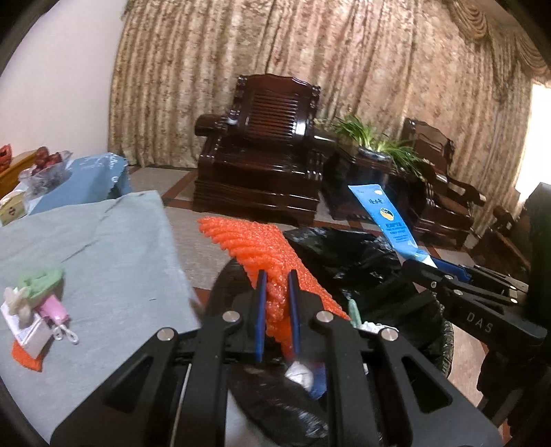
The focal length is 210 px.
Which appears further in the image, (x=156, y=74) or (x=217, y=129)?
(x=156, y=74)

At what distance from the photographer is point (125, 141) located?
1779 millimetres

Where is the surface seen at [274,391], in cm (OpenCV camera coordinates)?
(-0.2, 14.4, 14.3)

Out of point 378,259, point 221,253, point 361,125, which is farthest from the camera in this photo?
point 361,125

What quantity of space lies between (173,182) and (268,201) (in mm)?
978

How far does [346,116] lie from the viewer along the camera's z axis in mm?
1615

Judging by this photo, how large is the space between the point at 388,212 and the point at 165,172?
2133 mm

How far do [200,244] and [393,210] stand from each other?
103.3 centimetres

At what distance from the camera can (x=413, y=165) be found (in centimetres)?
139.9

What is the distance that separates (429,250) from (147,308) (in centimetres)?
188.2

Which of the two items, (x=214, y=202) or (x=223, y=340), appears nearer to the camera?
(x=223, y=340)

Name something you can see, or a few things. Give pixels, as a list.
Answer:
- orange foam net (262, 241)

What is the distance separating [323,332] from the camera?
0.071m

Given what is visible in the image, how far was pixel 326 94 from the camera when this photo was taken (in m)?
1.616

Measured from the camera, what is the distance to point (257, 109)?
1.557 metres

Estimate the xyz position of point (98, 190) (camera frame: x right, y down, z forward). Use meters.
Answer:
(-0.625, -0.123, 0.534)

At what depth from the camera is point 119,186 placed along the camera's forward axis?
785mm

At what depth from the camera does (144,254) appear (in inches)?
10.81
